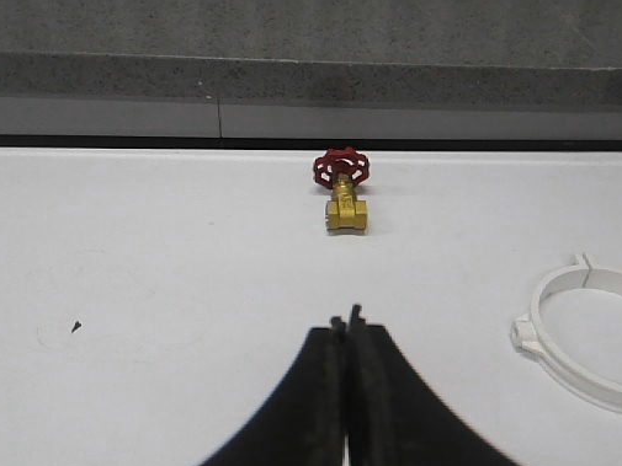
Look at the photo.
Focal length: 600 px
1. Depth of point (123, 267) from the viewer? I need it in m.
0.481
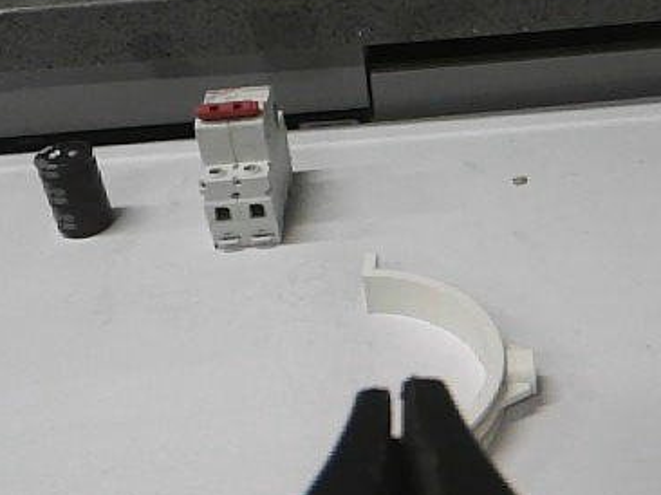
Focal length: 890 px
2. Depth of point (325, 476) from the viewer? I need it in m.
0.091
